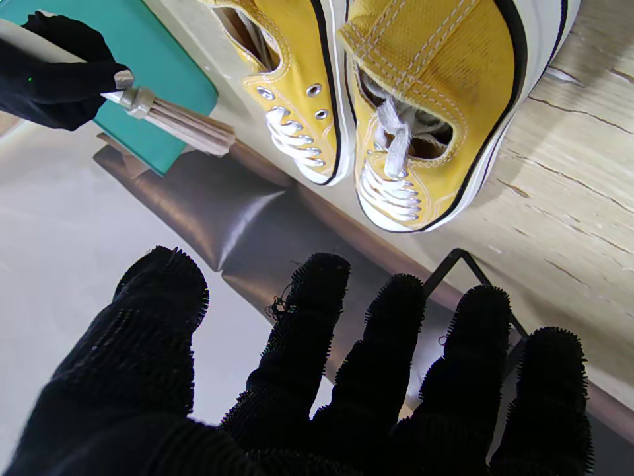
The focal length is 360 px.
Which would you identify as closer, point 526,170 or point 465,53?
point 465,53

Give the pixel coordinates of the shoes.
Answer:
(372,112)

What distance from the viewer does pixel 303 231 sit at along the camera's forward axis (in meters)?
0.62

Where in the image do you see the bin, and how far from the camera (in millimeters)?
(167, 73), 469 millimeters

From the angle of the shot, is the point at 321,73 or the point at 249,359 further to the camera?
the point at 249,359

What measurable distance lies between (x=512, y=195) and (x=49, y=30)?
0.37 meters

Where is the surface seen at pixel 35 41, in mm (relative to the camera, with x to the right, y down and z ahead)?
(-202, -140, 265)

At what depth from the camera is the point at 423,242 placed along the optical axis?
44.1 centimetres

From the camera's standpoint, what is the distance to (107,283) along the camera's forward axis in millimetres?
668

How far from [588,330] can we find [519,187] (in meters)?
0.18

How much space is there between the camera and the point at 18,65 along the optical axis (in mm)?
254

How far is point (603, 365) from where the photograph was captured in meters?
0.34

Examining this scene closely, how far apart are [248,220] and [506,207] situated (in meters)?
0.48

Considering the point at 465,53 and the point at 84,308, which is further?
the point at 84,308

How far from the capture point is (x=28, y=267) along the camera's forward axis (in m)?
0.71

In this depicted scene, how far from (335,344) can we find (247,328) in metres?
0.15

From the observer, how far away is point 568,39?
4.92 inches

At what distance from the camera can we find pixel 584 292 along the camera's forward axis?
256 millimetres

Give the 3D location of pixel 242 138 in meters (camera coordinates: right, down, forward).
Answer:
(-0.144, -0.190, 0.705)
